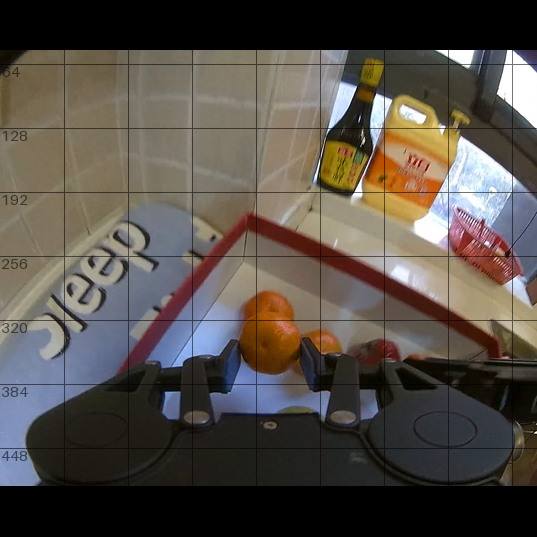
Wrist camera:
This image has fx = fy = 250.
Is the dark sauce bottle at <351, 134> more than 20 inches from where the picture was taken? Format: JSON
{"answer": false}
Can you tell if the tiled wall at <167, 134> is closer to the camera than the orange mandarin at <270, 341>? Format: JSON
{"answer": false}
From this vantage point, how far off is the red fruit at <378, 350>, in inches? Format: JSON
{"answer_in": 7.4}
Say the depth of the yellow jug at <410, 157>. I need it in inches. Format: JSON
{"answer_in": 13.3}
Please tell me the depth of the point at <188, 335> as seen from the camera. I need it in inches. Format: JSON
{"answer_in": 7.8}
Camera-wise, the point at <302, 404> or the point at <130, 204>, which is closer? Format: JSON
{"answer": "point at <302, 404>"}
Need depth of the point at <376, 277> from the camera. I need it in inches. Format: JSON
{"answer_in": 8.1}
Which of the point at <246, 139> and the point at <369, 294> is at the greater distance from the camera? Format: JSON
{"answer": "point at <369, 294>"}
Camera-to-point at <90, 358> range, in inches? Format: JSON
{"answer_in": 7.1}
